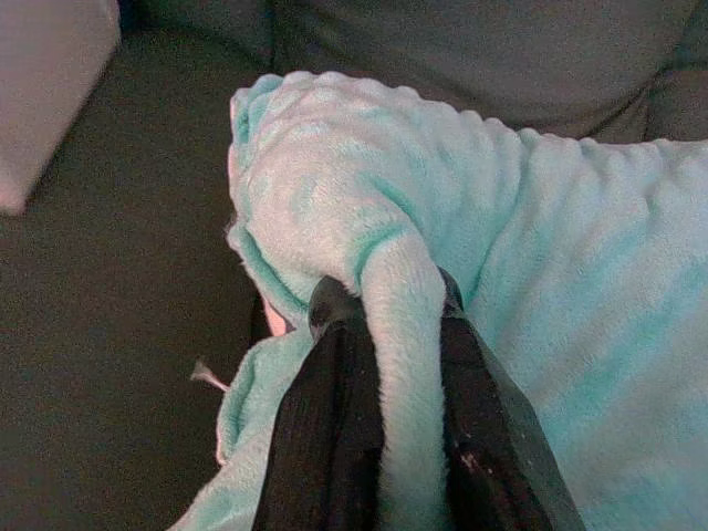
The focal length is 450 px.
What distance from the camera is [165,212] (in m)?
0.300

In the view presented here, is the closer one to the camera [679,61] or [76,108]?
[76,108]

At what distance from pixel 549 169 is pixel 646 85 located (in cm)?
51.1

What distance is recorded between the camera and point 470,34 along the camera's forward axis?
46.3 cm

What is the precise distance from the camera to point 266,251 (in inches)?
4.74

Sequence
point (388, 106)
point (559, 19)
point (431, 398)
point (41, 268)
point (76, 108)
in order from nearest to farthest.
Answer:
point (431, 398) < point (388, 106) < point (41, 268) < point (76, 108) < point (559, 19)

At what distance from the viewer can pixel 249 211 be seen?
13.0 cm

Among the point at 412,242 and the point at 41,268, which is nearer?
the point at 412,242

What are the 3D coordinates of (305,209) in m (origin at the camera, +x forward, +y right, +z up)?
(0.100, -0.012, 0.012)

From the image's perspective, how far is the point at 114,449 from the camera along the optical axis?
0.211 metres

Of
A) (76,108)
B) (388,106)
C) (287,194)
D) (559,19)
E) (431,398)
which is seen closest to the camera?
(431,398)

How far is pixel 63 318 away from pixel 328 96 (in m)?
0.186

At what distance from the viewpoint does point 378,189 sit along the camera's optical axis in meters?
0.099

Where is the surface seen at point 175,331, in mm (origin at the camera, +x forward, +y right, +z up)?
(259, -105, -39)

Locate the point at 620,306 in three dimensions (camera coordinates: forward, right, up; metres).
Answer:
(0.112, 0.065, -0.011)

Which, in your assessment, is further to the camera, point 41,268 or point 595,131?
point 595,131

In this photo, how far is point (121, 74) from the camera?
39.3 centimetres

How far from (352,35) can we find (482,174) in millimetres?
398

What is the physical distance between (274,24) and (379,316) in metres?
0.514

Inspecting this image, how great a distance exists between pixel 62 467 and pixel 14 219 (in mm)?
143

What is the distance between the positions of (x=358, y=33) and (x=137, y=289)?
1.156 feet

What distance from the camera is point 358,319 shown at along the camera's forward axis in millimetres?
72

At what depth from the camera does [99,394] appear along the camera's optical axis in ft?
0.717
